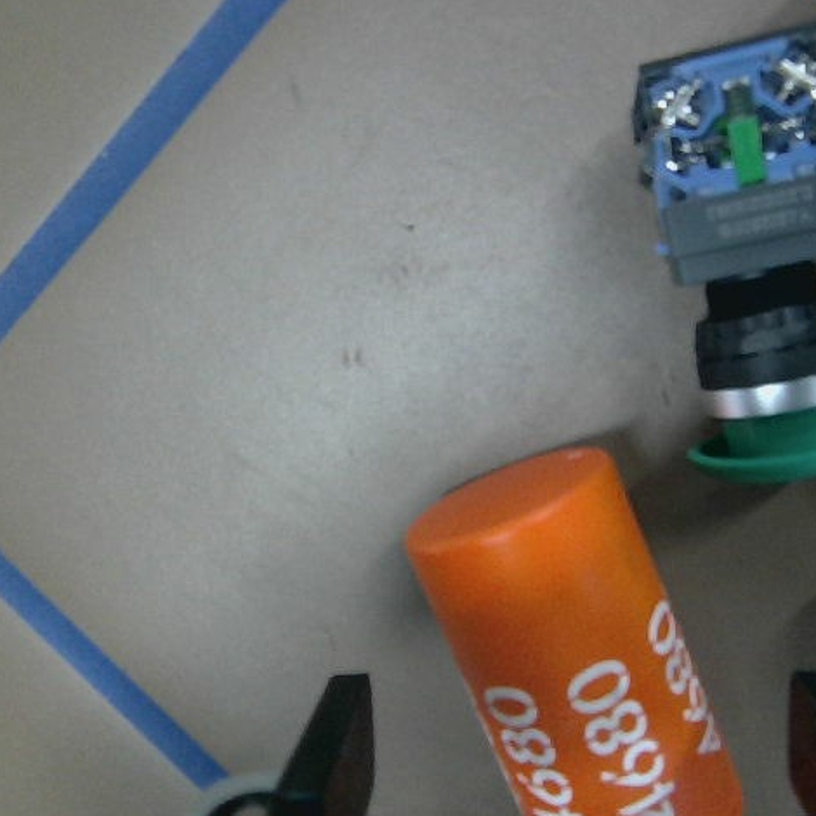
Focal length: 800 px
(1) Which ways, and how much each, should the gripper shift so its fingertips land on the orange cylinder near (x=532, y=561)?
1) left: 0.011 m / up: 0.031 m / back: 0.013 m 2) left: 0.011 m / down: 0.031 m / back: 0.013 m
Solution: 1
